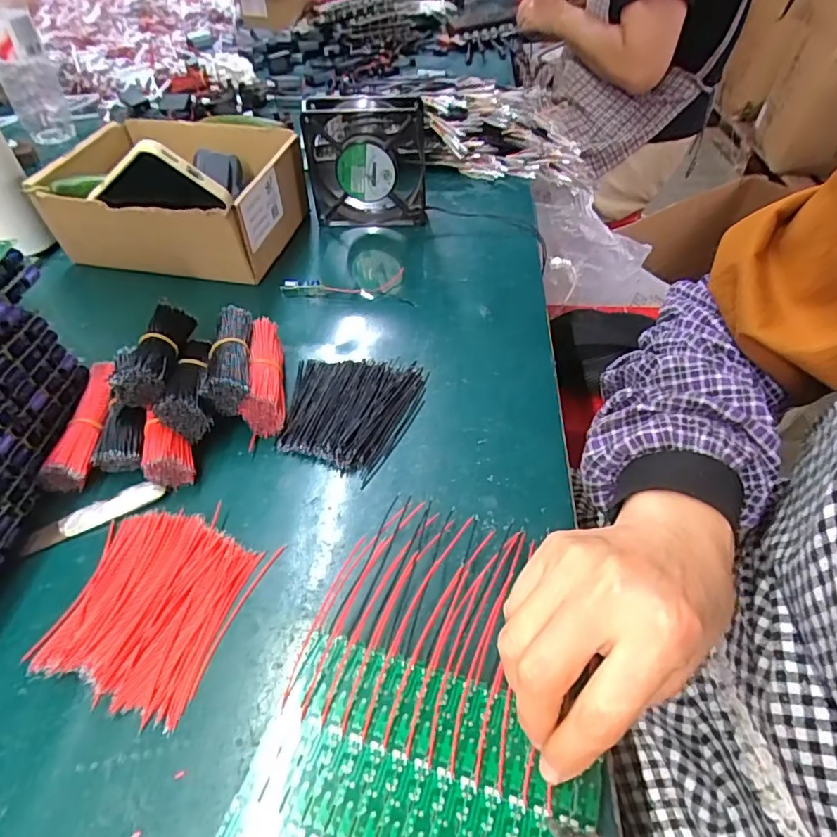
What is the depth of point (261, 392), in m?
0.411
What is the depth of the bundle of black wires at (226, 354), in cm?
41.6
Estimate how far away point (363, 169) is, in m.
0.557
